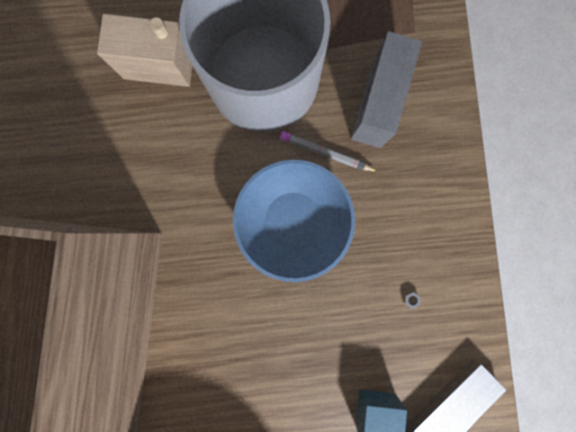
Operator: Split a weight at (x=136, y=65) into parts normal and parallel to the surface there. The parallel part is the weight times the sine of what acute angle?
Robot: 90 degrees
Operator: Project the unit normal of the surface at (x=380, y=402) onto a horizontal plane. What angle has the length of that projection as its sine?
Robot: 89 degrees
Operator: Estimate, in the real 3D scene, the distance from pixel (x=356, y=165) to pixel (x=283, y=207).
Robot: 7.6 cm
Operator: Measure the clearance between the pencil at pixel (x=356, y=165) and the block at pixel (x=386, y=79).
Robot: 1.6 cm
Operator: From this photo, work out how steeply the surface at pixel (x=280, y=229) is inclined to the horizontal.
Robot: 0 degrees
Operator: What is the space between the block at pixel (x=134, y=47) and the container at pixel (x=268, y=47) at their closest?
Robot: 1.5 cm
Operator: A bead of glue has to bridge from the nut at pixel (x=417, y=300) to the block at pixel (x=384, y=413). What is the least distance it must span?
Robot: 7.7 cm
